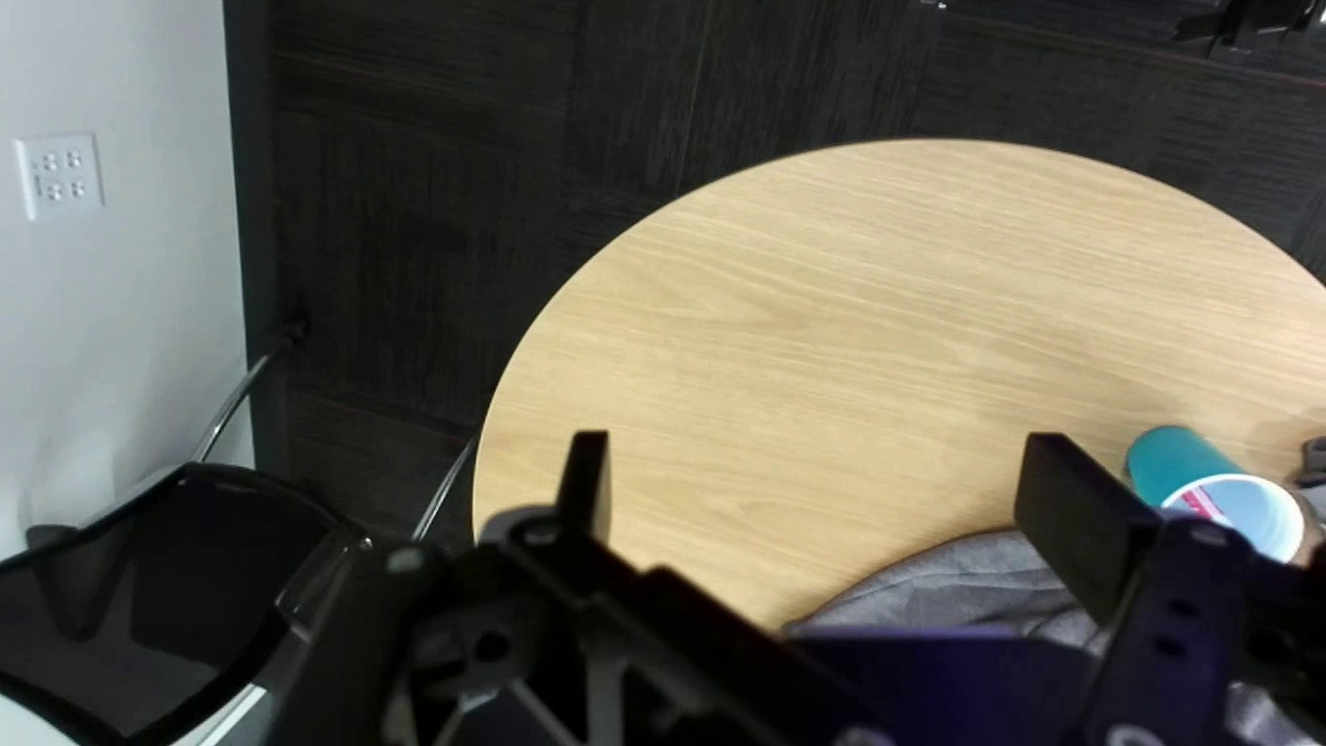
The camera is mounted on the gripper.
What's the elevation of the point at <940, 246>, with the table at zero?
0.000 m
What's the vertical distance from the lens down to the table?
0.665 m
